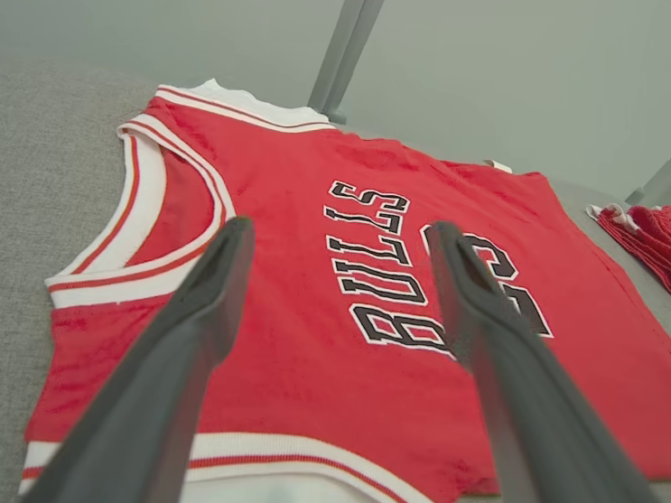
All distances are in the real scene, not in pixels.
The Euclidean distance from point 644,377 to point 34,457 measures 350 millimeters.
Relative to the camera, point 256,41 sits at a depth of 643 millimeters.
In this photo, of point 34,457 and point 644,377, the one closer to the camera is point 34,457.
